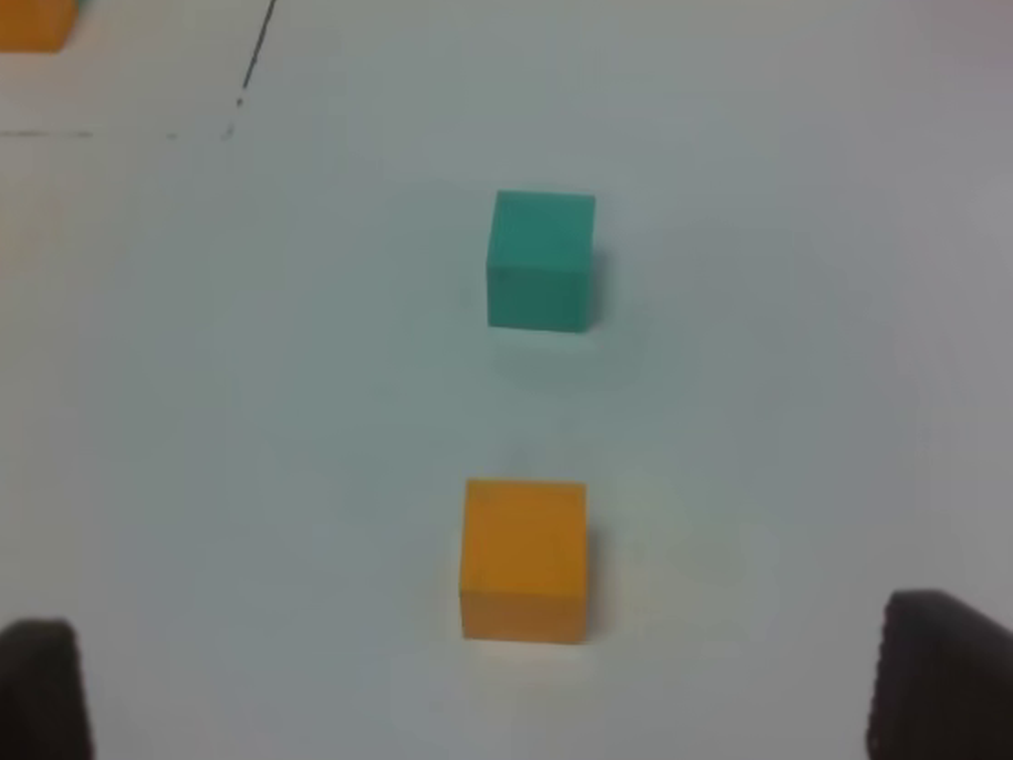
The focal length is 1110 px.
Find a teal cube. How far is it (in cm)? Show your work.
Pixel: (539, 260)
Opposite edges: (538, 329), (544, 192)
Size in pixels = sqrt((544 - 538)**2 + (329 - 192)**2) = 137 px
Physical size ~ 5.5 cm
Depth = focal length * physical size / size in pixels = 1110 * 5.5 / 137 = 44.6 cm
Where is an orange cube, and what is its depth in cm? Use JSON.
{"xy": [524, 559], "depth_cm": 35.4}
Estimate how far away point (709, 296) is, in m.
0.465
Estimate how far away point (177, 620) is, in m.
0.385
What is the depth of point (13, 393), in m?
0.446
